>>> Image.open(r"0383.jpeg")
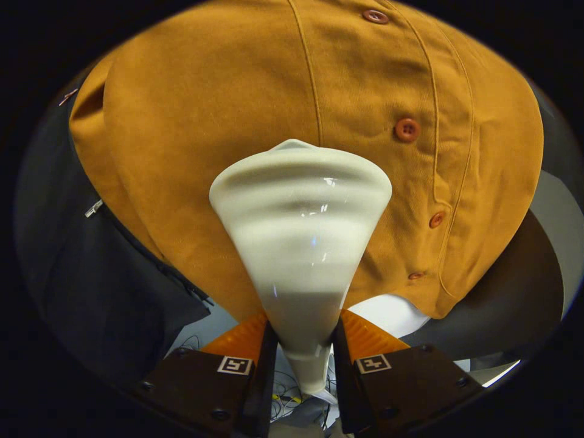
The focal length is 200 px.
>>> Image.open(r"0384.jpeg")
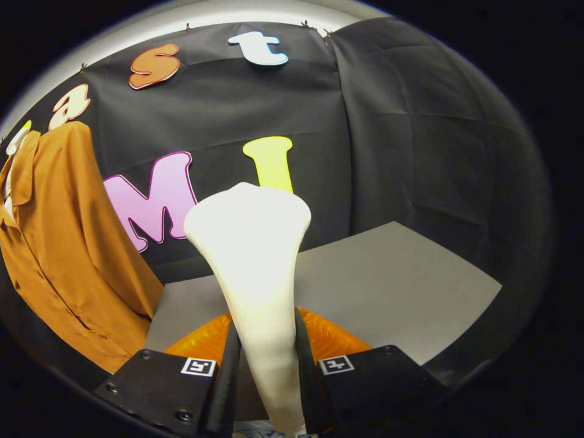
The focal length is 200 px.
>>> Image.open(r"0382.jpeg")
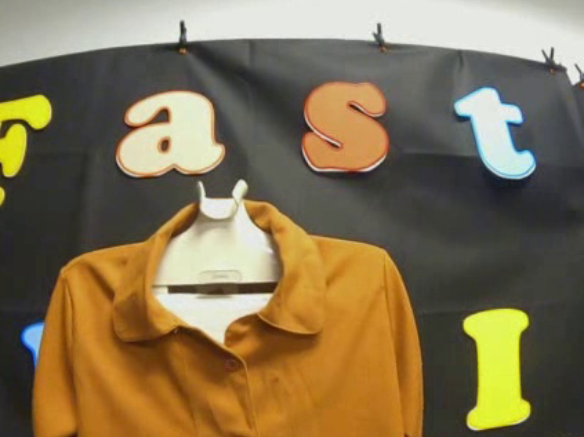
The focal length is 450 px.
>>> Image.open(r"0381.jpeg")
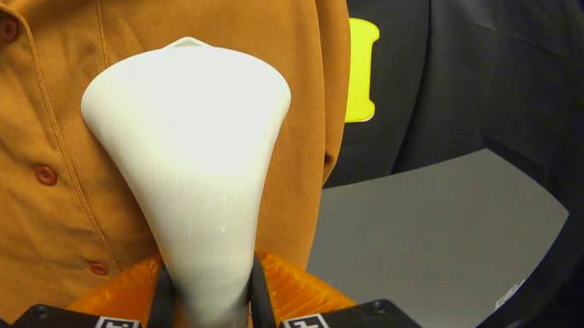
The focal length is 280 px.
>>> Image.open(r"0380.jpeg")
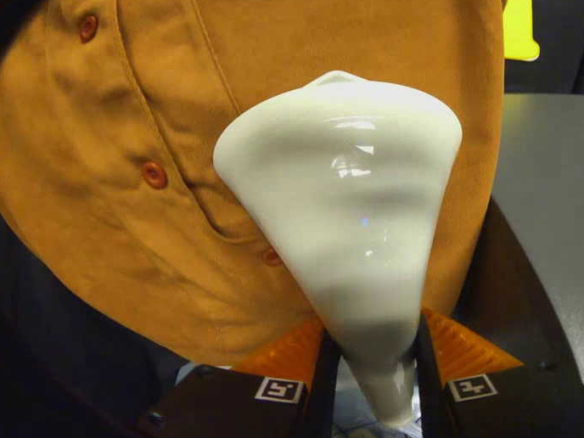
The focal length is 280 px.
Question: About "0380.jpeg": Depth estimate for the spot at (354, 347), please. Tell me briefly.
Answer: 10.8 cm from the camera.

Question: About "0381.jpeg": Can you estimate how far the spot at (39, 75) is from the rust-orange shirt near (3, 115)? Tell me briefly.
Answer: Best guess: 3.5 cm.

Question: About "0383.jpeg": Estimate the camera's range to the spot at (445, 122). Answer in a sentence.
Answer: It's 7.8 cm away.

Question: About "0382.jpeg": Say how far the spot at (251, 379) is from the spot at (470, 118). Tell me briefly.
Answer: approx 94.3 cm

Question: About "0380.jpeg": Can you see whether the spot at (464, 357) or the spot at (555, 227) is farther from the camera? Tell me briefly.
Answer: the spot at (555, 227)

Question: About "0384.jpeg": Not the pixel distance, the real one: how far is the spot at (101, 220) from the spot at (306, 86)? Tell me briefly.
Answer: Just about 81.7 cm.

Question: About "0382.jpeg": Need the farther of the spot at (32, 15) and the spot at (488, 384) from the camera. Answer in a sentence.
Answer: I think the spot at (32, 15).

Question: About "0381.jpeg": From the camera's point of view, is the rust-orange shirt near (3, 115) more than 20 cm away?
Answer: no

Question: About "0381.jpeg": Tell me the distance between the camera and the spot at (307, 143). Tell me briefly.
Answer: Around 16.7 cm.

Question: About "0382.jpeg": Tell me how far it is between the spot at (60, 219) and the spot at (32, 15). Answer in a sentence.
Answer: It's about 81.8 cm.

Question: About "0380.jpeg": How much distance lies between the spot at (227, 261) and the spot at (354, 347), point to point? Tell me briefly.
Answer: Roughly 9.3 cm in a straight line.

